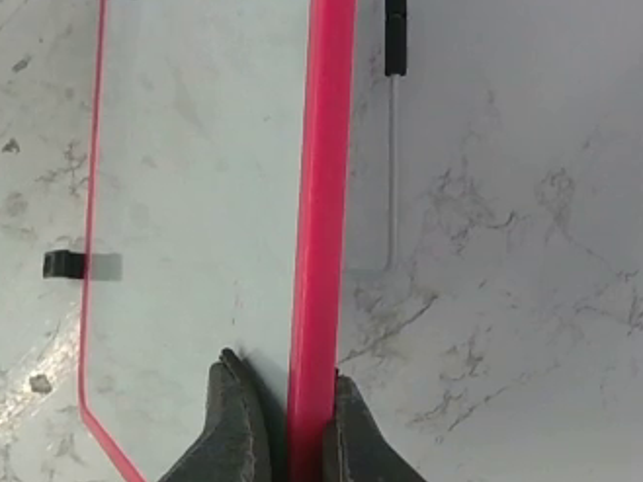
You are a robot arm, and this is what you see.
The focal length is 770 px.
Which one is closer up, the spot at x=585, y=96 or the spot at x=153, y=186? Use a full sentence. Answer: The nearer to the camera, of the spot at x=585, y=96 and the spot at x=153, y=186, is the spot at x=153, y=186.
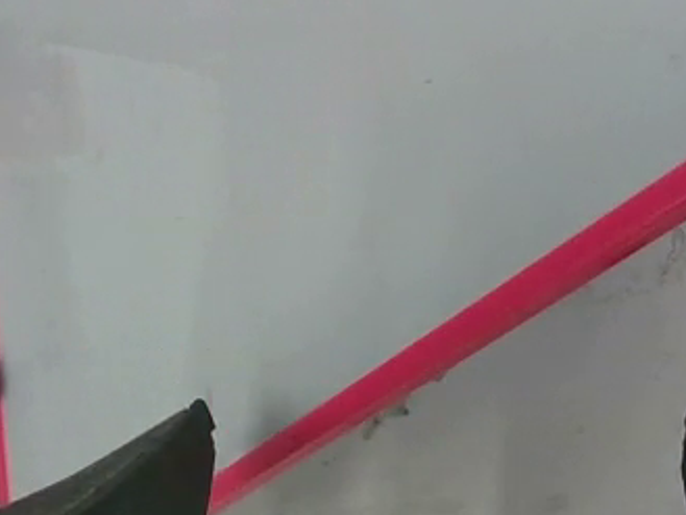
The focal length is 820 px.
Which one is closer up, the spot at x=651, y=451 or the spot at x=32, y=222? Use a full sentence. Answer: The nearer to the camera, of the spot at x=651, y=451 and the spot at x=32, y=222, is the spot at x=651, y=451.
